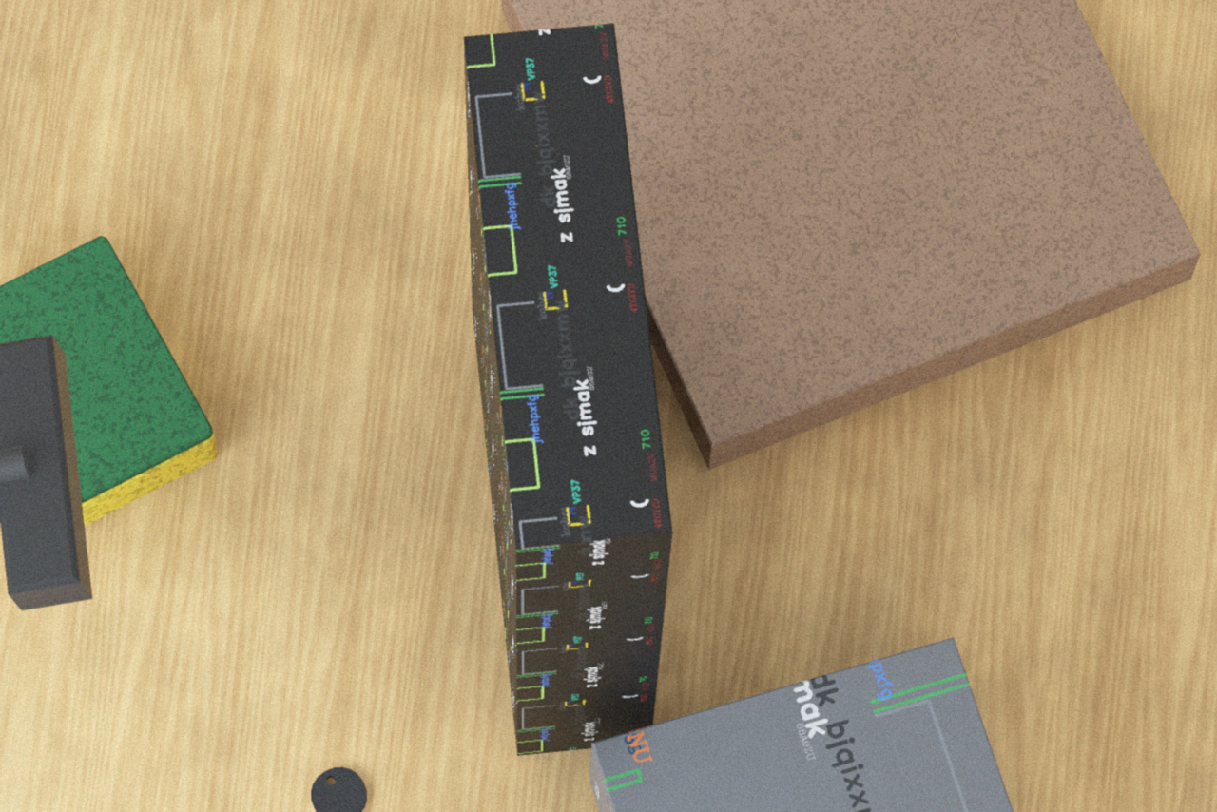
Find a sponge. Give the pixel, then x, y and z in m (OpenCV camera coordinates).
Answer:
[110, 376], at (-0.210, -0.013, 1.902)

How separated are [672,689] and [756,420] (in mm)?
118

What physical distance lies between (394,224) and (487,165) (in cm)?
31.1

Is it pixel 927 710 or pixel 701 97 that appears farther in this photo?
pixel 701 97

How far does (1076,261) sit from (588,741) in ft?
0.966

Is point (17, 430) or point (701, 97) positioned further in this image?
point (701, 97)

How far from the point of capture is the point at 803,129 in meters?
1.947

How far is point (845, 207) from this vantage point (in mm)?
1935

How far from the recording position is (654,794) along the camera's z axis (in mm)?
1817

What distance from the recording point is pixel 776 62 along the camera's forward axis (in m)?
1.957

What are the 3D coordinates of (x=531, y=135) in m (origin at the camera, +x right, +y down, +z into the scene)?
(-0.029, -0.100, 1.662)

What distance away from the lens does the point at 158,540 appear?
6.284ft

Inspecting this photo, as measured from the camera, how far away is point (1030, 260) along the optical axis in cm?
192.9

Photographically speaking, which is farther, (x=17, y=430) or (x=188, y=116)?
(x=188, y=116)

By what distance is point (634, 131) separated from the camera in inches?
76.57

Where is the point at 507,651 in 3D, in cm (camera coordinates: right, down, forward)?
(-4.2, 10.3, 189.2)

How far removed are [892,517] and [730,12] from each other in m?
0.232

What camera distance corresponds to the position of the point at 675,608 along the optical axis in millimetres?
1910
